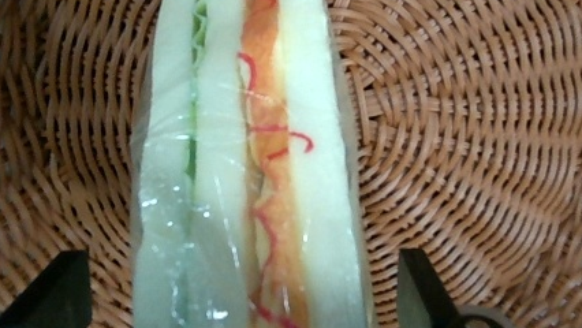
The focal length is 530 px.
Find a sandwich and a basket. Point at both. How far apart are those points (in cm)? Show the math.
Sandwich: at (245, 157), depth ≈ 12.4 cm
Basket: at (530, 34), depth ≈ 19.5 cm
Difference in the image plane ≈ 10.3 cm
Depth difference = 19.5 - 12.4 = 7.1 cm
Total distance = √(difference in the image plane² + depth difference²) = √(10.3² + 7.1²) = 12.5 cm
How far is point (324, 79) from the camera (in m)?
0.136
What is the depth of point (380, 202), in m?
0.207
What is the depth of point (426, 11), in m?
0.195
